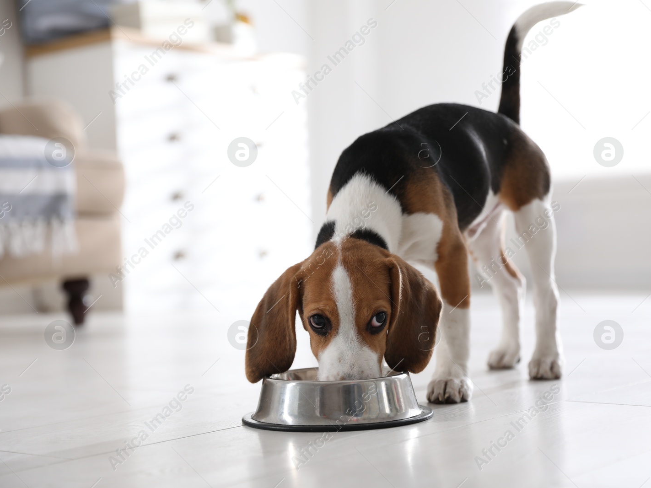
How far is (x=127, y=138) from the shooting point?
5904mm

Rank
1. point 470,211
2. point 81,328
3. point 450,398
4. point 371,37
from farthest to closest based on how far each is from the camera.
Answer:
point 371,37 → point 81,328 → point 470,211 → point 450,398

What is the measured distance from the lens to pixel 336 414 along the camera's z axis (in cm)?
173

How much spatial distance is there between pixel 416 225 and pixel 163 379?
1.15 m

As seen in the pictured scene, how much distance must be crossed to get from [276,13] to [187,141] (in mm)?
2257

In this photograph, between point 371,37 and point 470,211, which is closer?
point 470,211

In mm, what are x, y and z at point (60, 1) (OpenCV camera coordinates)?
(-2119, -1936, 6259)

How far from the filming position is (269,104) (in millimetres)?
6795

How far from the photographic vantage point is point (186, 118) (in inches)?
245

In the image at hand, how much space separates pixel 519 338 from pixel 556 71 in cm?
418

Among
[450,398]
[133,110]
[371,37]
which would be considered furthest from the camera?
[371,37]

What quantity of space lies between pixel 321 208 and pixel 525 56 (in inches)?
92.3

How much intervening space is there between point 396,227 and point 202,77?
455 cm

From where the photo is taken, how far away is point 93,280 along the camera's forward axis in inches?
244

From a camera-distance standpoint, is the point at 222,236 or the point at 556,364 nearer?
the point at 556,364

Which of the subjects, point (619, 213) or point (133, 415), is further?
point (619, 213)

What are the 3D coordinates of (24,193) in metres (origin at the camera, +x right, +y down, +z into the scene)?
(-1.63, -0.28, 4.25)

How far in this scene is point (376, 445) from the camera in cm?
158

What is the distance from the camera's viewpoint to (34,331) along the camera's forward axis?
491 centimetres

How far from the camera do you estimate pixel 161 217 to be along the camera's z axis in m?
6.06

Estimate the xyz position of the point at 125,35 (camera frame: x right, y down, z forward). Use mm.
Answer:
(-1502, -1564, 5885)

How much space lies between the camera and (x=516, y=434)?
163 cm

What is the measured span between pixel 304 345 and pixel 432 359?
713 mm
